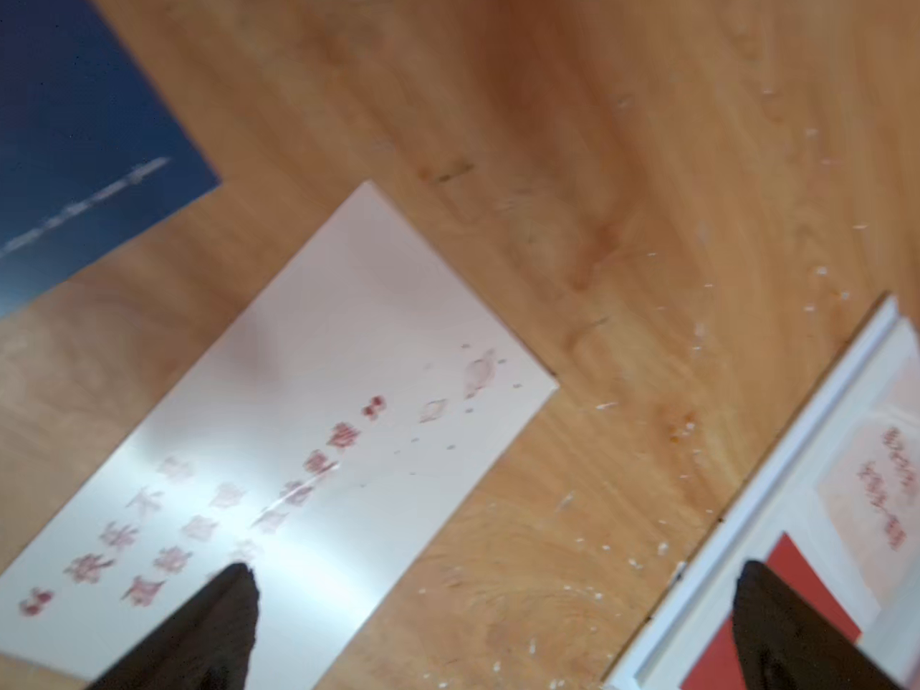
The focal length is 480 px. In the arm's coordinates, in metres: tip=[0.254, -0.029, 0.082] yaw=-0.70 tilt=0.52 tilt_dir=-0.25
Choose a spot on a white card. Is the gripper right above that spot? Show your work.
White card: at (307, 458)
Going straight down, the gripper lands at: (396, 438)
Gap right in the picture ≈ -0.027 m
Gap up in the picture ≈ 0.001 m
Picture right, in the arm's axes = (cos(yaw), sin(yaw)) = (cos(-0.70), sin(-0.70)) = (0.765, -0.644)
Picture up, in the arm's axes = (-sin(yaw), cos(yaw)) = (0.644, 0.765)
Move = gap right · picture right + gap up · picture up = -0.027 · (0.765, -0.644) + 0.001 · (0.644, 0.765) = (-0.020, 0.018) m
Target = tip + move = (0.254, -0.029) + (-0.020, 0.018) = (0.234, -0.011) m
Length of the move = √((-0.020)² + 0.018²) = 0.027 m
Lined up (within 0.02 m)? 0.027 ≥ 0.02, so no
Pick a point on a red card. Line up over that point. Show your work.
Red card: at (712, 685)
Going straight down, the gripper lands at: (396, 438)
Gap right in the picture ≈ 0.160 m
Gap up in the picture ≈ -0.171 m
Picture right, in the arm's axes = (cos(yaw), sin(yaw)) = (cos(-0.70), sin(-0.70)) = (0.765, -0.644)
Picture up, in the arm's axes = (-sin(yaw), cos(yaw)) = (0.644, 0.765)
Move = gap right · picture right + gap up · picture up = 0.160 · (0.765, -0.644) + (-0.171) · (0.644, 0.765) = (0.012, -0.234) m
Target = tip + move = (0.254, -0.029) + (0.012, -0.234) = (0.266, -0.263) m
Length of the move = √(0.012² + (-0.234)²) = 0.234 m
Lined up already (within 0.02 m)? 0.234 ≥ 0.02, so no
